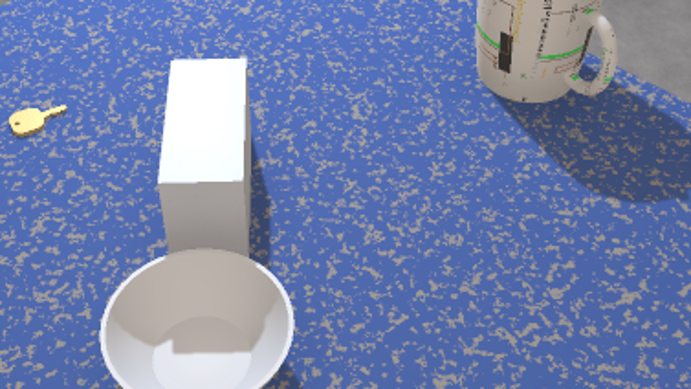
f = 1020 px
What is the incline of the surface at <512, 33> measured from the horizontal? 88°
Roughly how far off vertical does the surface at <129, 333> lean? 36°
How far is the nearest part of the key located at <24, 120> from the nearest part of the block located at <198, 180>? 0.096 m
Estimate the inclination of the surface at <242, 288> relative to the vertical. 34°
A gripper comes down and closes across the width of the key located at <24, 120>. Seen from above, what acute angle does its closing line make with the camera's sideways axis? 58°
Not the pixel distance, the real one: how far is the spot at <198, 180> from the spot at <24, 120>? 0.211 m
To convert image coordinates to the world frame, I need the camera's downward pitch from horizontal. 48°
